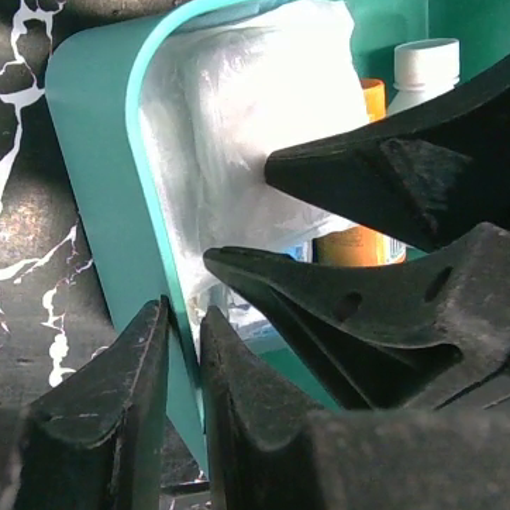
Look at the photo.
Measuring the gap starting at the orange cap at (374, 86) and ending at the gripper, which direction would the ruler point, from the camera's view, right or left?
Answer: Left
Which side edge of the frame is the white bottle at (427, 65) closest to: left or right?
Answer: Right
